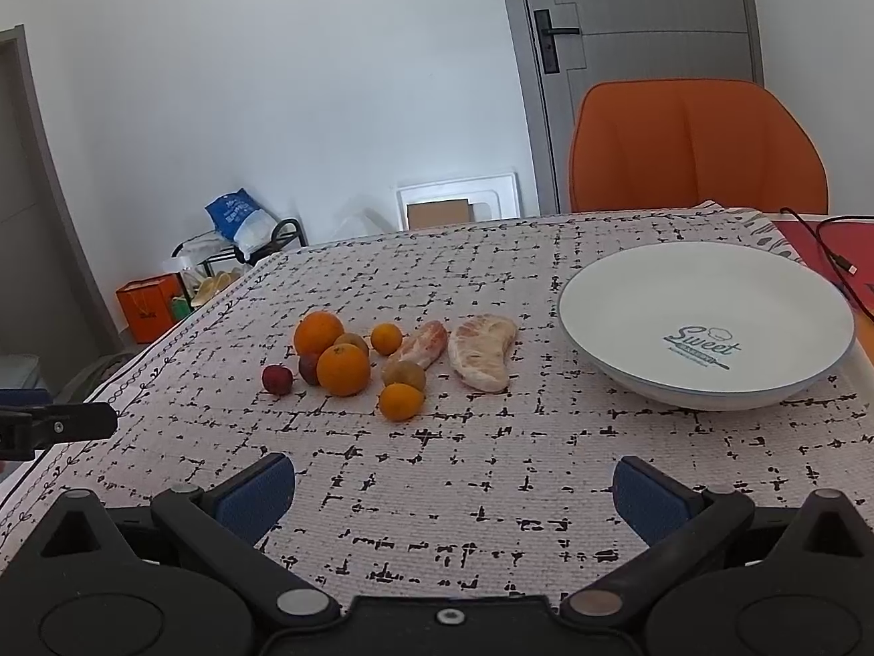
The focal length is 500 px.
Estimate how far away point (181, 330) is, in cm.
52.5
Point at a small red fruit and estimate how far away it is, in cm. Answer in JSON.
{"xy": [278, 378], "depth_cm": 35.9}
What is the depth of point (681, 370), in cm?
29.2
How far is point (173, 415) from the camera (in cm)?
36.6
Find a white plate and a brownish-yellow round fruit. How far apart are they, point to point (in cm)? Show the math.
White plate: pixel (691, 324), depth ≈ 33.2 cm
Brownish-yellow round fruit: pixel (397, 372), depth ≈ 32.5 cm
Gap across the image ≈ 21.1 cm
Depth gap = 33.2 - 32.5 = 0.7 cm
Total distance = sqrt(gap across the image^2 + depth gap^2) = sqrt(21.1^2 + 0.7^2) = 21.1 cm
